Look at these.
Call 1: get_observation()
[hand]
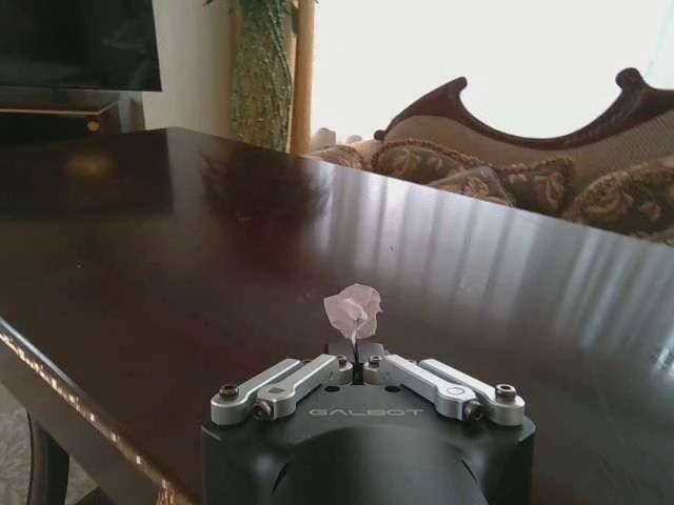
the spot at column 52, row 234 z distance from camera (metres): 0.33
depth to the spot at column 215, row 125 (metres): 2.79
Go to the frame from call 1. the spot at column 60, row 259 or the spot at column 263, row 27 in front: spot at column 60, row 259
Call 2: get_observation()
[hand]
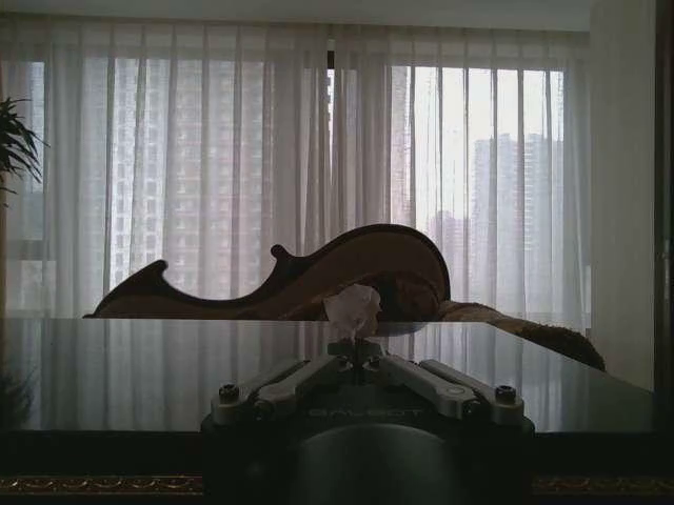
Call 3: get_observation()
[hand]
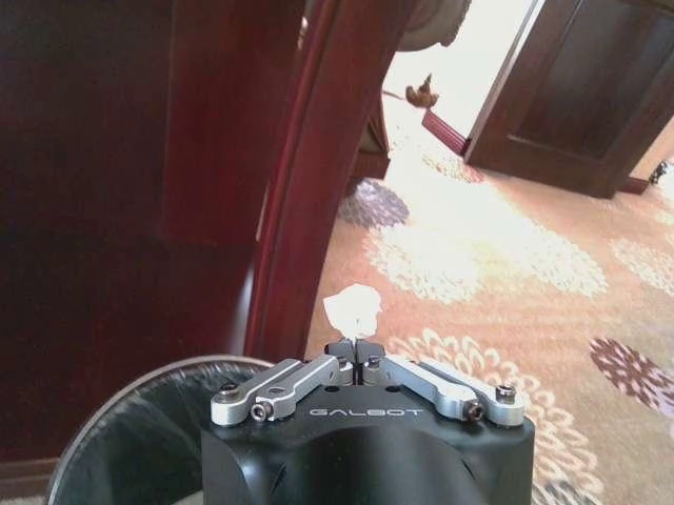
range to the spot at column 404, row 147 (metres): 1.86
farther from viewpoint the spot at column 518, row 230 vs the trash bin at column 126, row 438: spot at column 518, row 230
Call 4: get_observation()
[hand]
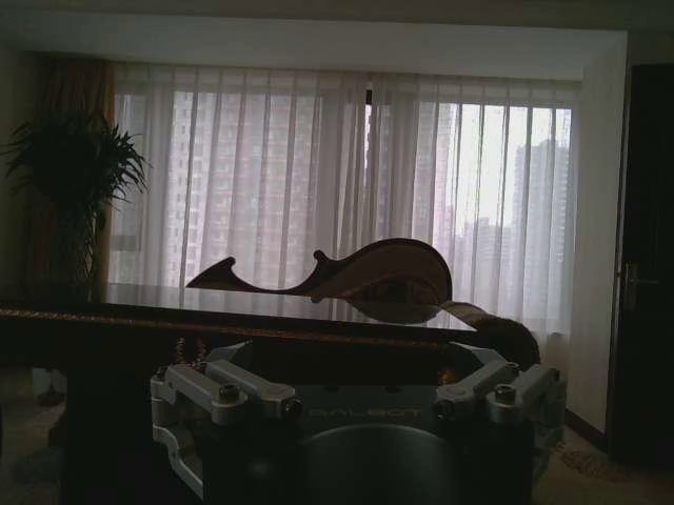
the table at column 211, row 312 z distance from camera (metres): 0.86
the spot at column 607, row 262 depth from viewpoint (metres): 2.18
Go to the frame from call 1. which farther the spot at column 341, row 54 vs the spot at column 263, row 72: spot at column 341, row 54
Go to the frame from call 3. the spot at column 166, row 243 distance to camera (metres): 0.76
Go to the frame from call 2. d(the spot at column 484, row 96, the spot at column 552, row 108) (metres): 0.44
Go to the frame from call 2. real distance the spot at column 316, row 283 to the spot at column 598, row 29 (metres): 1.88
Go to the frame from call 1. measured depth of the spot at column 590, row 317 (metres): 0.29
